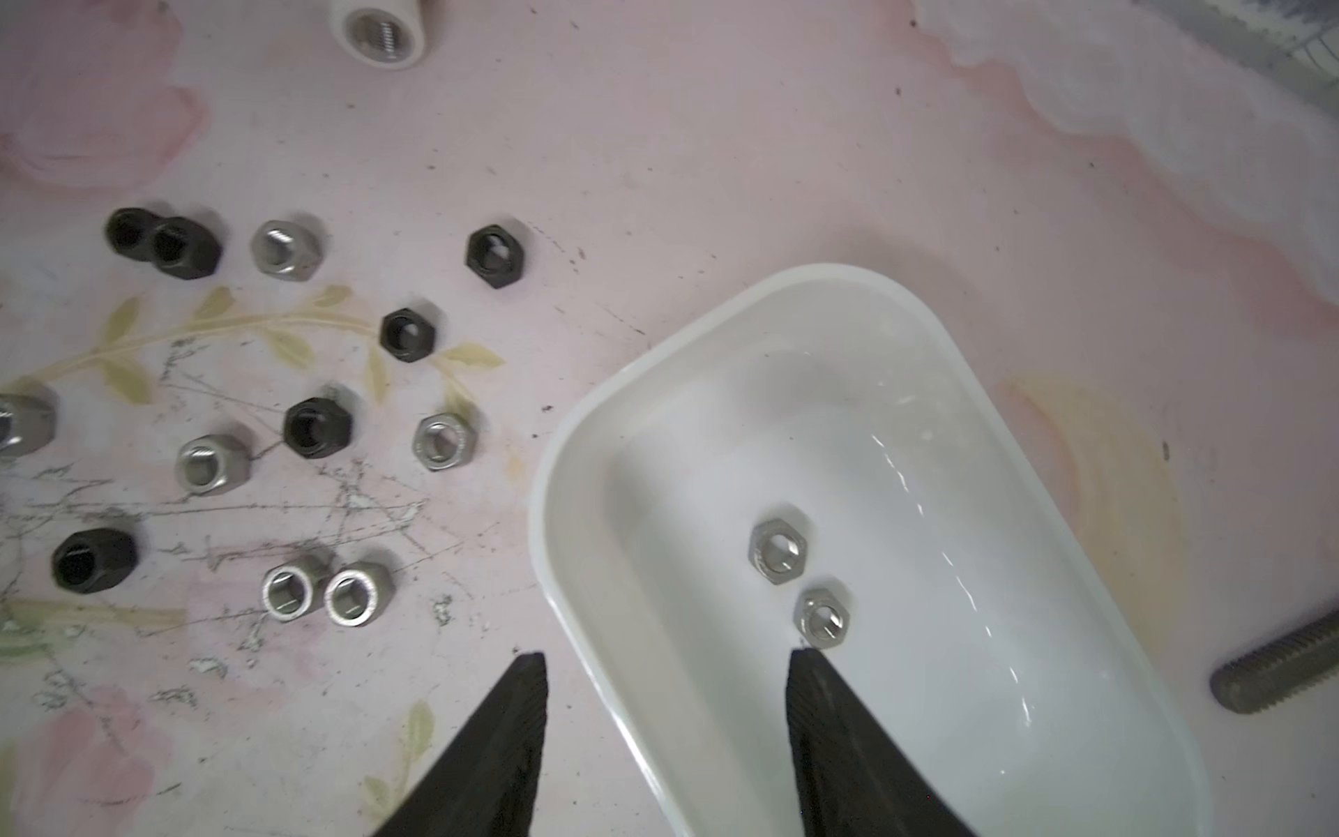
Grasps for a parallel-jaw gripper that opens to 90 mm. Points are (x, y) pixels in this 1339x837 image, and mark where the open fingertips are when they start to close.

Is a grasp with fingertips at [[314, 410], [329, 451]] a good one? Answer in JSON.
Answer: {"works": false, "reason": "too_narrow"}

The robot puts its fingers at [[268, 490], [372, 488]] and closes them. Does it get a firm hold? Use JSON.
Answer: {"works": false, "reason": "misses"}

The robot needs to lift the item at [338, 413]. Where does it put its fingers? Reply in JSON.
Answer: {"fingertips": [[318, 483], [331, 377]]}

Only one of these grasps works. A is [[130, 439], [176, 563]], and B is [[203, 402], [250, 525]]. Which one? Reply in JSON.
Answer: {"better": "B", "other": "misses"}

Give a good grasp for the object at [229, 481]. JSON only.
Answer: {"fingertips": [[218, 523], [224, 412]]}

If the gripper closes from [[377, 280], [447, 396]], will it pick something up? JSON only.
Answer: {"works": true}

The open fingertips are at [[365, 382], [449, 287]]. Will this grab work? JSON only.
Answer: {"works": true}

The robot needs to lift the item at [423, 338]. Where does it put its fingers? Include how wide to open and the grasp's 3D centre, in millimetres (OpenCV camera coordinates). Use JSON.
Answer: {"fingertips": [[391, 382], [431, 294]], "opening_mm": 44, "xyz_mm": [-122, -34, 229]}

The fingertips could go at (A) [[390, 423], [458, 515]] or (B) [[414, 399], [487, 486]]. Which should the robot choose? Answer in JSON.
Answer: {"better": "B", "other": "slips"}

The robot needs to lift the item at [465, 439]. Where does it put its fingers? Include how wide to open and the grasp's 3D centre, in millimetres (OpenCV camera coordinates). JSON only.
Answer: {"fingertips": [[445, 496], [453, 391]], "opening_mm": 47, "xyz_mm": [-102, 14, 225]}

